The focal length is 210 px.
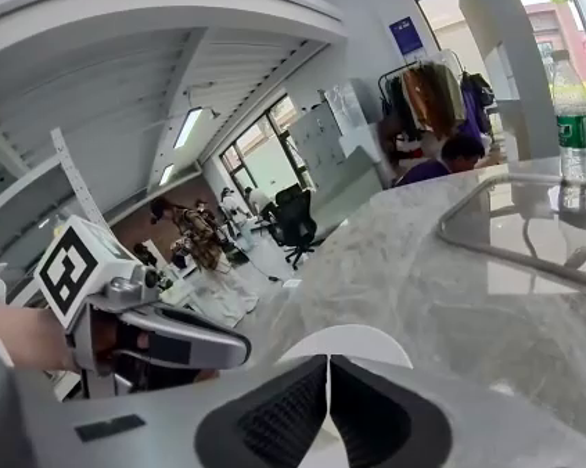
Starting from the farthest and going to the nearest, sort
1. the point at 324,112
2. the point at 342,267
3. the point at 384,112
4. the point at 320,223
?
the point at 320,223 > the point at 324,112 > the point at 384,112 > the point at 342,267

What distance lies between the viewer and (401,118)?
217.9 centimetres

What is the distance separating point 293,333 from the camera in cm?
26.9

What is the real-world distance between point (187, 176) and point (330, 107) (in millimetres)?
4584

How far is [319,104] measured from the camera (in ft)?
9.270

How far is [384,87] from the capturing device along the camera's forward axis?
90.50 inches

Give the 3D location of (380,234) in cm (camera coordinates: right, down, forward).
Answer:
(16.7, 0.0, 37.9)

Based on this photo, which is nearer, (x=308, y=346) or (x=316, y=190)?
(x=308, y=346)

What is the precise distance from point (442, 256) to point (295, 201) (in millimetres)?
2208

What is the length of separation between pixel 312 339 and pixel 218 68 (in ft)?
11.563

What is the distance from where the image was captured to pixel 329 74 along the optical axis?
2816 mm

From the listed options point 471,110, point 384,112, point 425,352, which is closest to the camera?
point 425,352

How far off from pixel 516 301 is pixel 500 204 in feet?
0.710

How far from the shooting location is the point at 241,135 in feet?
16.460

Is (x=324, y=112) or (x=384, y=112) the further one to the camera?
(x=324, y=112)

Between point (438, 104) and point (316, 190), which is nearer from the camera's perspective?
point (438, 104)

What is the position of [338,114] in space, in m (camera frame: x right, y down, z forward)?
(0.595, -1.711, 2.723)

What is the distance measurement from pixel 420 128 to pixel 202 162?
5.316 meters

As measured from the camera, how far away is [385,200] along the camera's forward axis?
1.742ft

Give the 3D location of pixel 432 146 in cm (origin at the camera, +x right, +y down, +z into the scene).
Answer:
(171.7, -116.0, 219.0)

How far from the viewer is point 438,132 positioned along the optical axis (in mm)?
2039

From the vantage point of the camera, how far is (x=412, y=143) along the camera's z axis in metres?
2.248

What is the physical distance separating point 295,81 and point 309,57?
48.6 cm
